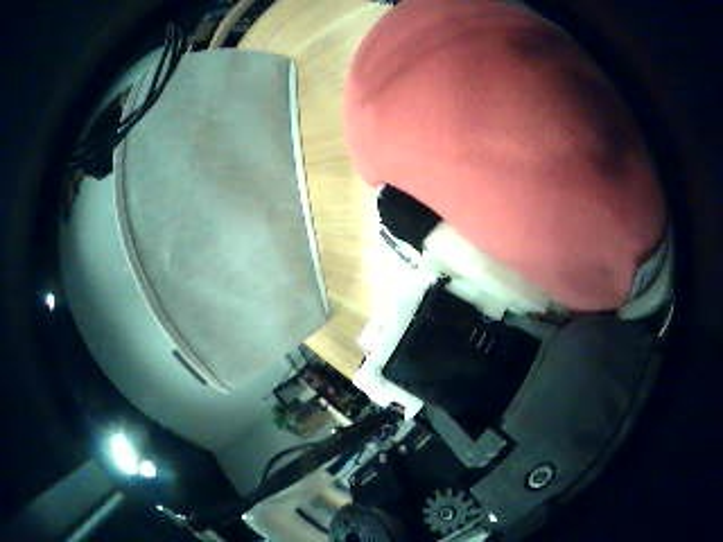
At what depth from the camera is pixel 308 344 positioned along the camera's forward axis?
14.23 inches

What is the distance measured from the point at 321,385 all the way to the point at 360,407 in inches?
27.72

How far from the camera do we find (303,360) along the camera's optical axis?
3707 mm

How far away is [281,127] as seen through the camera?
0.110 metres

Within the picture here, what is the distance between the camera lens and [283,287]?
0.156m

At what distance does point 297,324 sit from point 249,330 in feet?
0.179

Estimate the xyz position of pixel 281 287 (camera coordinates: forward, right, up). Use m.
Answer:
(0.154, -0.077, -0.021)

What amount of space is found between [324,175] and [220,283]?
0.120 meters

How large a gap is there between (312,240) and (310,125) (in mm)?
107

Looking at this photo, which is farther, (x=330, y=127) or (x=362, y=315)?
(x=362, y=315)

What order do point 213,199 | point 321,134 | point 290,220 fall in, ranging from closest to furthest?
point 213,199, point 321,134, point 290,220

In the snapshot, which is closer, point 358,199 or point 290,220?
point 358,199

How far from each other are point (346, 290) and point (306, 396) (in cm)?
276.5

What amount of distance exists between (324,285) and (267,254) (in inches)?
3.08

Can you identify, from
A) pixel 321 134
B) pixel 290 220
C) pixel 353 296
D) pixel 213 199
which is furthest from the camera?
pixel 353 296

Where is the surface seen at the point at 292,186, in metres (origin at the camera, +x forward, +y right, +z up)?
(0.137, -0.062, 0.071)

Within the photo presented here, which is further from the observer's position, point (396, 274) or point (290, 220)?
point (290, 220)

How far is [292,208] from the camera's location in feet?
0.472

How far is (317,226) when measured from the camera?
16.0cm

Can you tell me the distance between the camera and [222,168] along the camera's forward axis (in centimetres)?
8.8

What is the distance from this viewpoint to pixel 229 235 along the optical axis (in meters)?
0.106

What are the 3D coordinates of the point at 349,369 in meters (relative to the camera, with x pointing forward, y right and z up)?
(0.270, -0.022, -0.181)

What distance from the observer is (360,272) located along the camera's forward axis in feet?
0.482
